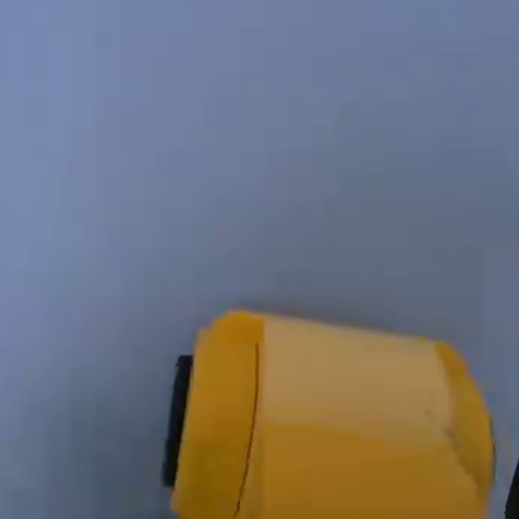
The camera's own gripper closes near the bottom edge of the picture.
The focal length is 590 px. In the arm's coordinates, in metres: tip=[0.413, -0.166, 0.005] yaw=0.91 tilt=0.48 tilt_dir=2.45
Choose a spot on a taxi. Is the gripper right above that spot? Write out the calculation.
Taxi: at (359, 497)
Spot straight below the gripper: (221, 493)
Gap right in the picture ≈ 0.019 m
Gap up in the picture ≈ 0.003 m
Picture right, in the arm's axes = (cos(yaw), sin(yaw)) = (cos(0.91), sin(0.91)) = (0.614, 0.790)
Picture up, in the arm's axes = (-sin(yaw), cos(yaw)) = (-0.790, 0.614)
Move = gap right × picture right + gap up × picture up = 0.019 × (0.614, 0.790) + 0.003 × (-0.790, 0.614) = (0.009, 0.017) m
New position = tip + move = (0.413, -0.166) + (0.009, 0.017) = (0.422, -0.149) m
Length of the move = √(0.009² + 0.017²) = 0.019 m
Lined up (within 0.02 m)? 0.019 < 0.02, so yes
